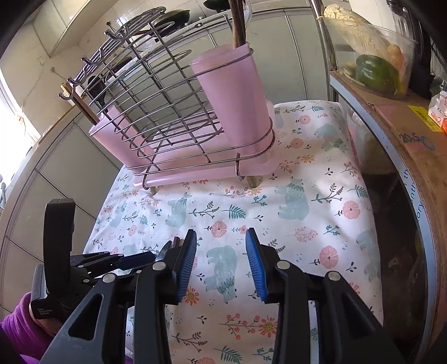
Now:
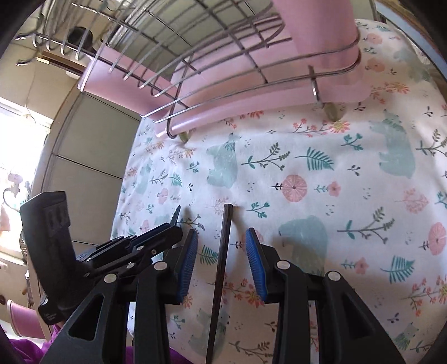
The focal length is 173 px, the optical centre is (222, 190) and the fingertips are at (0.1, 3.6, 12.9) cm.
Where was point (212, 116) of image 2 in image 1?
[175, 179]
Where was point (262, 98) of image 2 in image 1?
[206, 172]
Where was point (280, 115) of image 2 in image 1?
[218, 183]
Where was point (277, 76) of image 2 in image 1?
[216, 158]
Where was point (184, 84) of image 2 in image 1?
[159, 154]
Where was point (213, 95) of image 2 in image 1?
[177, 165]
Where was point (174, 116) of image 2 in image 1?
[149, 174]
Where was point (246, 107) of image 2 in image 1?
[197, 176]
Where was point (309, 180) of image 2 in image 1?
[229, 224]
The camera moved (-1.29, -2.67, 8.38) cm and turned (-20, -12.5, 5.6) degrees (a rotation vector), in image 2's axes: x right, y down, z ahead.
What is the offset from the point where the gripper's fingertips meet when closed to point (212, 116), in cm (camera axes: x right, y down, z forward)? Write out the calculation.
Same point in image 1: (175, 179)
Lens distortion: small
Without the rotation = (175, 179) rotated by (20, 12.5, -5.6) degrees = (208, 119)
Parallax in x = 208 - 212 = -4 px, too small to triangulate
Depth by eye ~ 16.1 cm
Right of the camera ~ -1.0 cm
Down from the camera ~ -7.5 cm
From the fingertips = (right, down, depth) - fingertips = (-1.0, -7.5, 16.1) - (0.1, 3.6, 12.9) = (-1.1, -11.1, 3.2) cm
Between the fingers? no
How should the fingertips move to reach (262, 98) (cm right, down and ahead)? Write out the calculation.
Same point in image 1: (206, 172)
Lens distortion: too large to triangulate
Depth by eye ~ 12.5 cm
Right of the camera ~ 3.3 cm
Down from the camera ~ -7.6 cm
From the fingertips = (right, down, depth) - fingertips = (3.3, -7.6, 12.5) - (0.1, 3.6, 12.9) = (3.2, -11.2, -0.4) cm
Between the fingers? no
